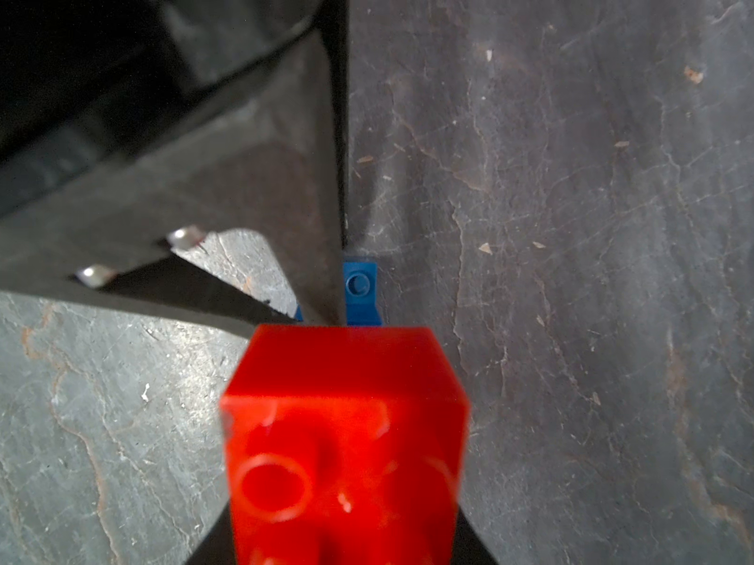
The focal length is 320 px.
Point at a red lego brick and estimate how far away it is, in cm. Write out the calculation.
Pixel: (374, 511)
Endpoints: (225, 445), (463, 445)
Span in the image = 463 - 225 = 238 px
True span ~ 4.0 cm
Distance = focal length * true span / span in the image = 320 * 4.0 / 238 = 5.4 cm
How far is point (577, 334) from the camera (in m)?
0.150
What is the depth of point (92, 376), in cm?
14.7
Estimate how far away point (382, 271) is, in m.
0.144
